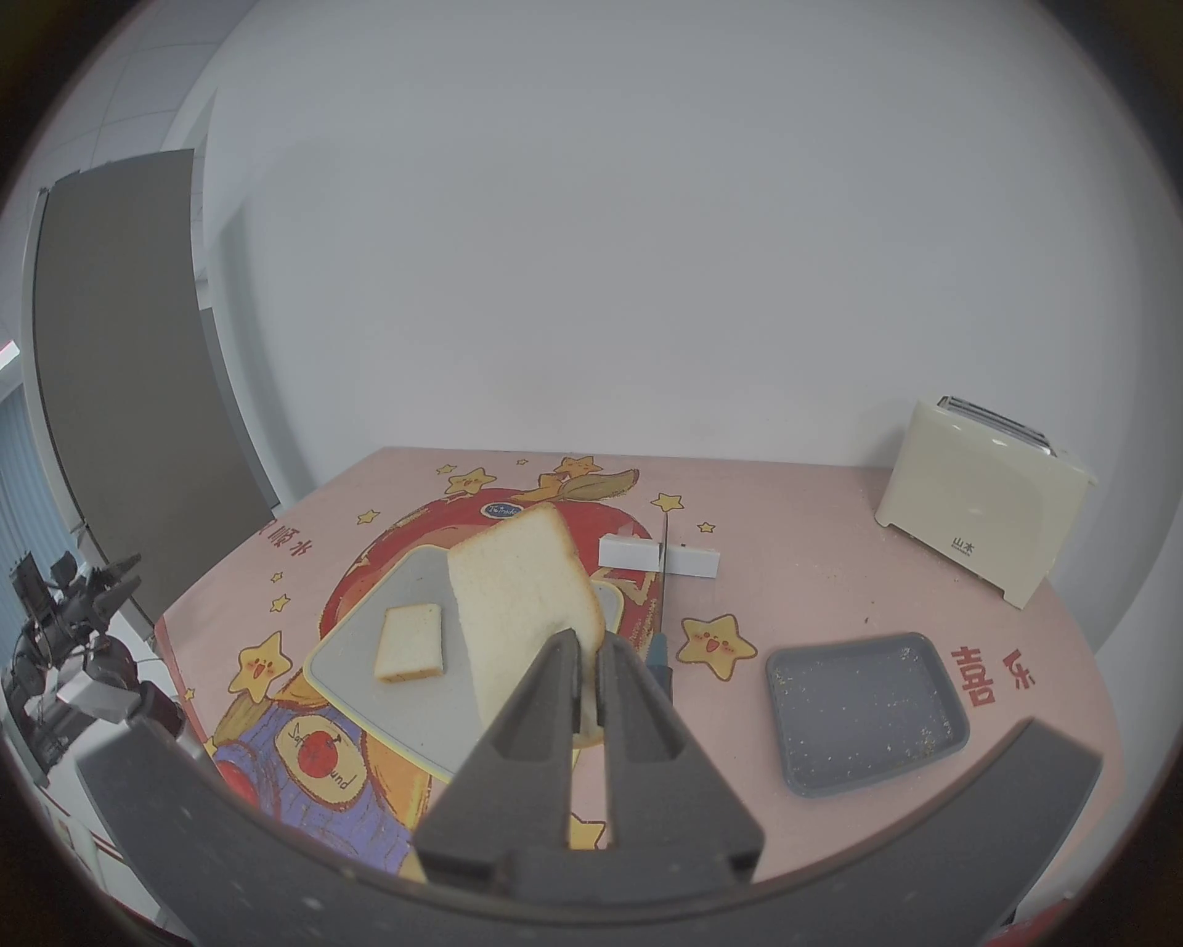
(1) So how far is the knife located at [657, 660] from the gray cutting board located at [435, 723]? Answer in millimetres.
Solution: 167 mm
